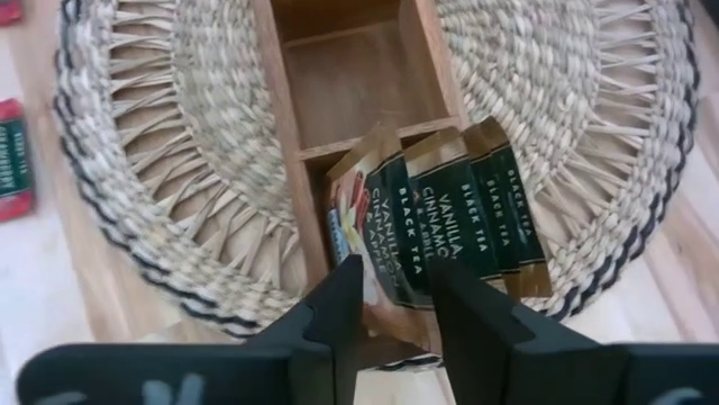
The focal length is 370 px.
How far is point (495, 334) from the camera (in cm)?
6.3
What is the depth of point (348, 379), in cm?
7.6
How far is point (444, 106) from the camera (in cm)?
15.4
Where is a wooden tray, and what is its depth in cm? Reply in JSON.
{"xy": [355, 52], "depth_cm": 20.0}
